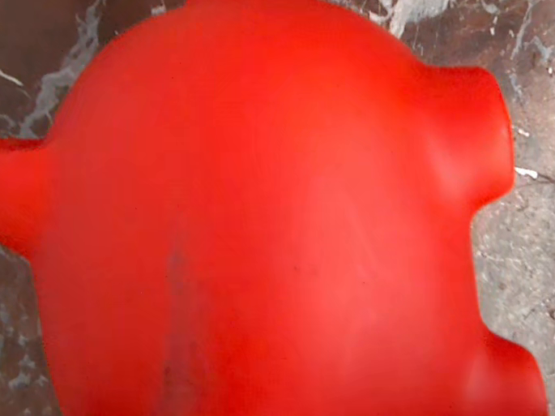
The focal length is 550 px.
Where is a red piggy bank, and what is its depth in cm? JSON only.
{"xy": [251, 188], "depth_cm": 8.6}
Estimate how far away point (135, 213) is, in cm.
9.1
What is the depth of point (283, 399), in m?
0.09
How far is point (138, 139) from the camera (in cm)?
9.2
